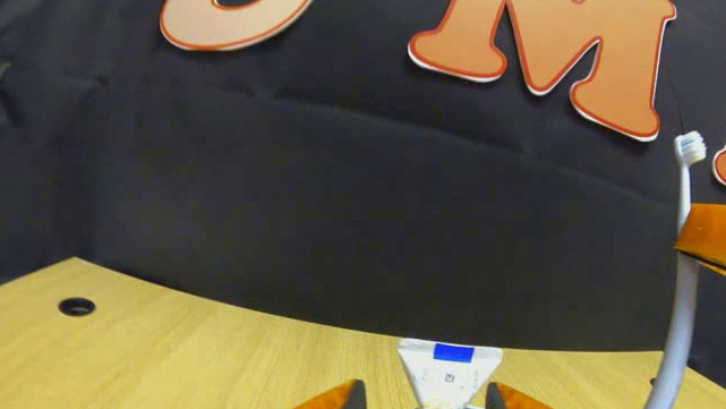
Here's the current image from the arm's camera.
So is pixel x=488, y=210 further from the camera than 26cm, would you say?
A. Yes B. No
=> A
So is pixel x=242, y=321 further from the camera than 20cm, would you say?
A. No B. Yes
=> B
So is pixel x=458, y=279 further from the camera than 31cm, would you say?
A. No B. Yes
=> B
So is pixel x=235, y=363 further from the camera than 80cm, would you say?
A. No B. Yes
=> A
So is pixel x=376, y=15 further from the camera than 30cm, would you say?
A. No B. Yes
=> B
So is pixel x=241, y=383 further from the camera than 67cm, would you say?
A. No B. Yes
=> A
